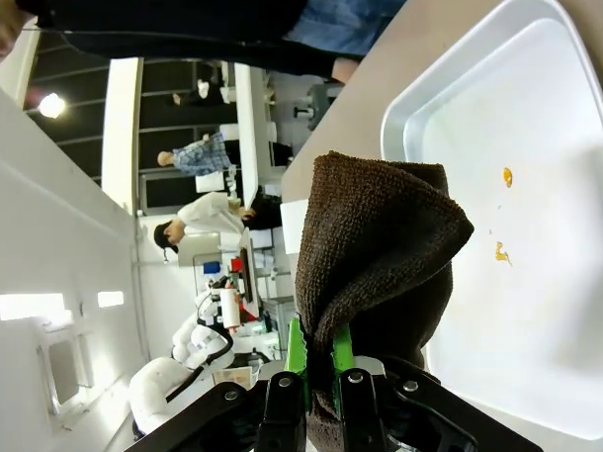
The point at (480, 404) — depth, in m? The point at (480, 404) sits about 0.304 m away.
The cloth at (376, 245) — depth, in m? The cloth at (376, 245) sits about 0.133 m away.
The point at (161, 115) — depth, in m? The point at (161, 115) sits about 4.990 m away.
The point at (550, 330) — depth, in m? The point at (550, 330) sits about 0.228 m away.
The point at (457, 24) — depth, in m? The point at (457, 24) sits about 0.299 m away.
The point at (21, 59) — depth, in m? The point at (21, 59) sits about 3.120 m away.
